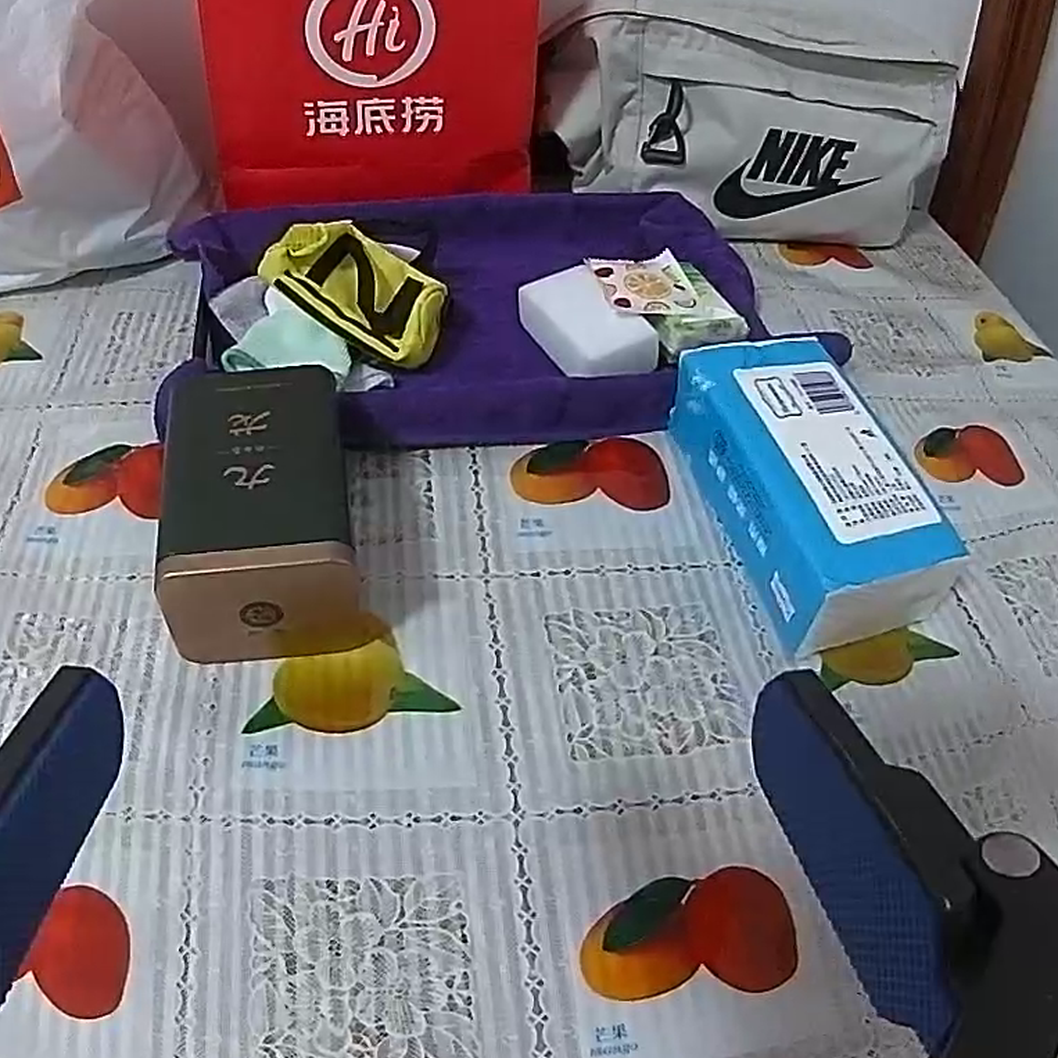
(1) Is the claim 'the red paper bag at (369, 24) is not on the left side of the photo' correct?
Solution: No.
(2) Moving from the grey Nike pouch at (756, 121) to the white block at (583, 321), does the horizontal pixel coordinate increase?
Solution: No.
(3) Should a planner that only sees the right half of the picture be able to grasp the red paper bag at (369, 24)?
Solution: No.
